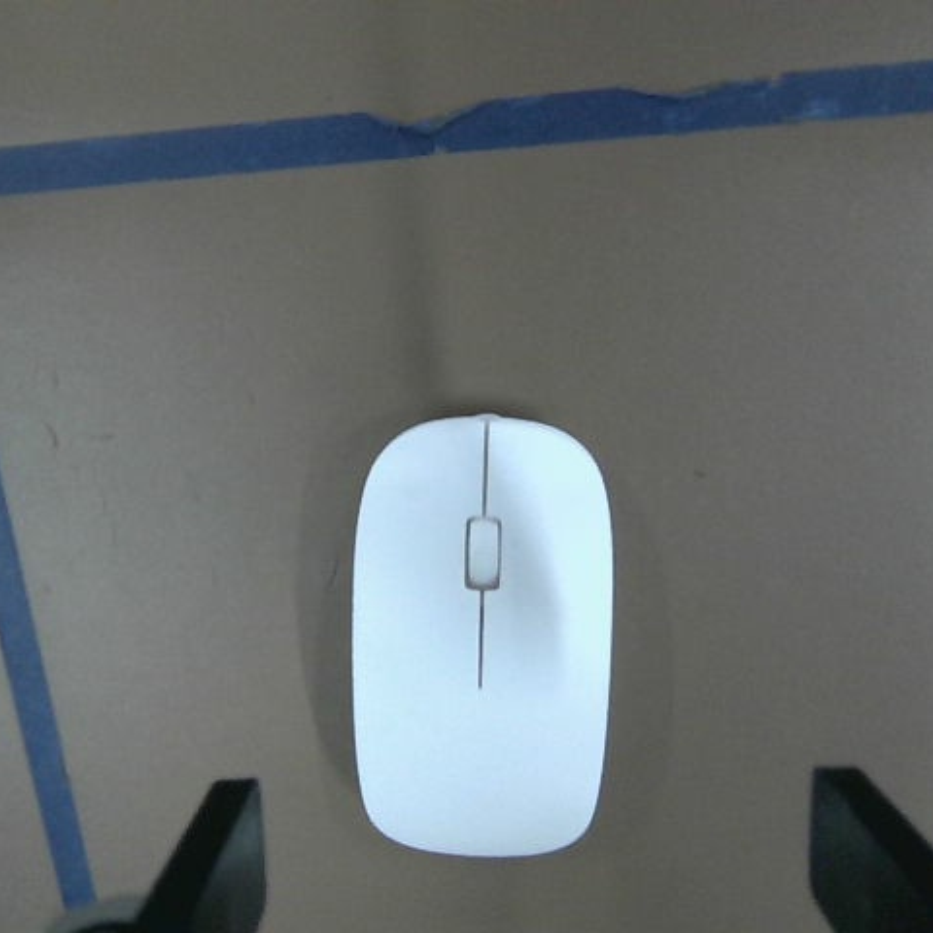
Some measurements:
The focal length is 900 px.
Measured side to side, is the mouse larger than 4 cm? Reply YES or NO. YES.
what depth is the mouse at
[cm] Digits only. 20.1
